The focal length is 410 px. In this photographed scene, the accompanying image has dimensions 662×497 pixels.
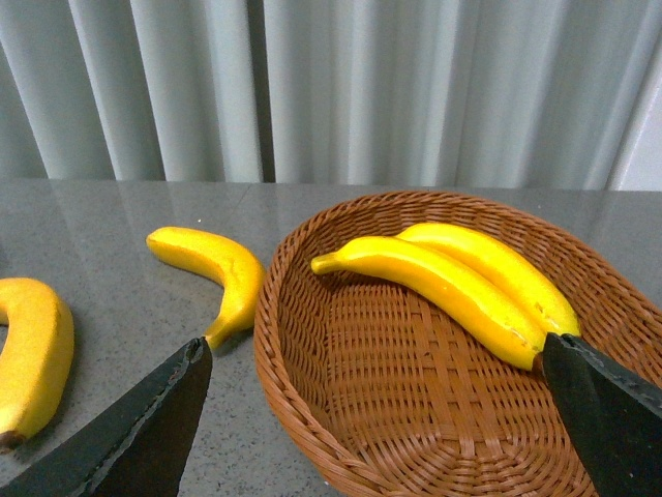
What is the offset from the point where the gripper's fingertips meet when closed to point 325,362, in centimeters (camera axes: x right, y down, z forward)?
(-1.3, 5.6, 19.4)

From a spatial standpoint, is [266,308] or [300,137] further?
[300,137]

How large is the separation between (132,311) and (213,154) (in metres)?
0.371

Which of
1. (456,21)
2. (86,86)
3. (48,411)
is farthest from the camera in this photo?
(86,86)

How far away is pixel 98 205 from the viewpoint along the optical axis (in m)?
0.562

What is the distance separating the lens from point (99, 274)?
0.411m

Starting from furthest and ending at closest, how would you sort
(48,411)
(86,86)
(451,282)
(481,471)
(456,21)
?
(86,86), (456,21), (451,282), (48,411), (481,471)

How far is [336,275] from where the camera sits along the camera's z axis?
0.380 m

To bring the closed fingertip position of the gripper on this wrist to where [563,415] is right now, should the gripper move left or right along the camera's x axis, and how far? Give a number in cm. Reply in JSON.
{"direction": "right", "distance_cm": 4.7}

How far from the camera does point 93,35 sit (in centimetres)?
54.1

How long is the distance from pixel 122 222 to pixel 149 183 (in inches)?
5.26

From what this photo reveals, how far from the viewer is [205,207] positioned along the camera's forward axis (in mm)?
557

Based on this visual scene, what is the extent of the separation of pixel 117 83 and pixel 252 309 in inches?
17.94

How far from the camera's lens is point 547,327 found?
287mm

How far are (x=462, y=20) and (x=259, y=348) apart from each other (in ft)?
1.640

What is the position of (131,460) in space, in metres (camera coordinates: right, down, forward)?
(-0.034, 0.035, 0.069)

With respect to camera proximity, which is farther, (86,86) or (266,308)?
(86,86)

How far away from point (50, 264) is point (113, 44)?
32.5 centimetres

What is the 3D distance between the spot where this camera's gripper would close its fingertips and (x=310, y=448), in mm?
102

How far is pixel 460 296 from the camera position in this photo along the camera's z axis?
1.044 ft

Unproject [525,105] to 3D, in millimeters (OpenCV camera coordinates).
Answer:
(276, -211, 581)

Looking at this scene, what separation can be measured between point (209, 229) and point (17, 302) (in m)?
0.222

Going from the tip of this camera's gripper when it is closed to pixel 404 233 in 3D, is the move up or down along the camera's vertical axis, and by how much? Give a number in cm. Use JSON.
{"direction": "up", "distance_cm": 4.2}

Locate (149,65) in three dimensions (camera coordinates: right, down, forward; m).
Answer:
(-0.250, -0.257, 0.559)

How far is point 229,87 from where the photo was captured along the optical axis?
579mm

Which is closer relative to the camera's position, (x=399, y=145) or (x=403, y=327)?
(x=403, y=327)

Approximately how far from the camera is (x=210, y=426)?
263 millimetres
